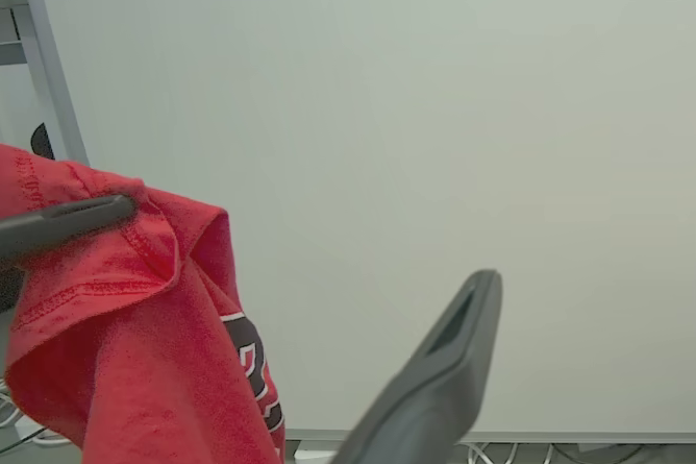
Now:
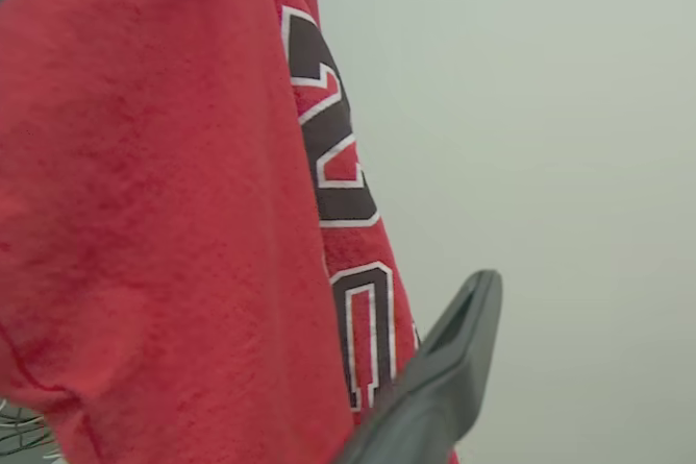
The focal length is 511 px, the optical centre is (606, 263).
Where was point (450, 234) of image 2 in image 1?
[360, 169]
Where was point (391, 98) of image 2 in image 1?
[282, 7]
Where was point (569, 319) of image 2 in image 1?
[498, 266]
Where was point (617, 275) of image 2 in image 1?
[550, 218]
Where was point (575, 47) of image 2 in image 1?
out of view
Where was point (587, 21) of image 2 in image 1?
out of view
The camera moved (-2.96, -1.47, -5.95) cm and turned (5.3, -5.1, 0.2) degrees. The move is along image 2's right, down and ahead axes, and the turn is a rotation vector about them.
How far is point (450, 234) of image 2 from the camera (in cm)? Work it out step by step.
Match in image 1: (360, 169)
Lens distortion: small
Corrected for the turn = (360, 169) rotated by (-5.3, 5.1, -0.2) degrees = (416, 221)
Parallax in x = 416 - 450 = -34 px
Pixels from centre = 416 - 606 = -190 px
Depth = (focal length * move right - pixels from centre * move ahead) / parallax = (511 * (-2.96) - (-190) * (-5.95)) / (-34) = (-1512.56 - 1130.5) / (-34) = -2643.06 / (-34) = 77.7 cm
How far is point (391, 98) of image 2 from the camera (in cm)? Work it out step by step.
Match in image 1: (282, 7)
Lens distortion: too large to triangulate
Depth: about 71.9 cm
